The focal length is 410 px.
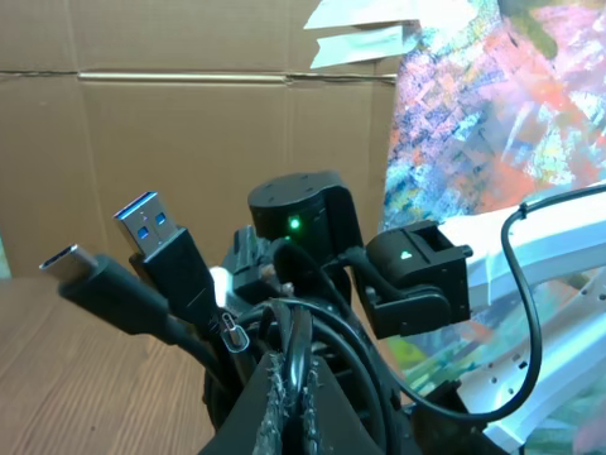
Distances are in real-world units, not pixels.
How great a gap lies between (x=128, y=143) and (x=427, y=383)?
38.16 inches

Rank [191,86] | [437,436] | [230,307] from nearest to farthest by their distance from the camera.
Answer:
[230,307] < [437,436] < [191,86]

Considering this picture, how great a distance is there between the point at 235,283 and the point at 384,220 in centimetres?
75.8

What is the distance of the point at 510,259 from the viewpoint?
292mm

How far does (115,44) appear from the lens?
2.363 feet

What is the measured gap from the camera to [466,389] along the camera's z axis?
1.317ft

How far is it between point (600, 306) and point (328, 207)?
0.27 m

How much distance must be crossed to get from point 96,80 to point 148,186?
0.21 meters

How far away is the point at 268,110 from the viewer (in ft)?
2.58

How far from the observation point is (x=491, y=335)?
109.2 cm

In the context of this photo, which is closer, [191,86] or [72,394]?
[72,394]

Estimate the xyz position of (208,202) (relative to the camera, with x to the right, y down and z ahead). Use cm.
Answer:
(-19.3, -5.1, 84.4)

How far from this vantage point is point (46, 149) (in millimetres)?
777

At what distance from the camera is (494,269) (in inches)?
11.72

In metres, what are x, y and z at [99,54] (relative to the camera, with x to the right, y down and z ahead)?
(-0.363, -0.307, 0.723)

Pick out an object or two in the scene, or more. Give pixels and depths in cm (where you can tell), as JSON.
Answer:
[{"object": "smaller flat plug", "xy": [73, 268]}, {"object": "blue-tongued USB plug", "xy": [154, 228]}, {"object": "cardboard wall", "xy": [149, 127], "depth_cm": 77.5}, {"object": "colourful painted cloth", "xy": [501, 115], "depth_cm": 85.8}]

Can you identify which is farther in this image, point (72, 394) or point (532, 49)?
point (532, 49)

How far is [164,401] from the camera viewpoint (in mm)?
595
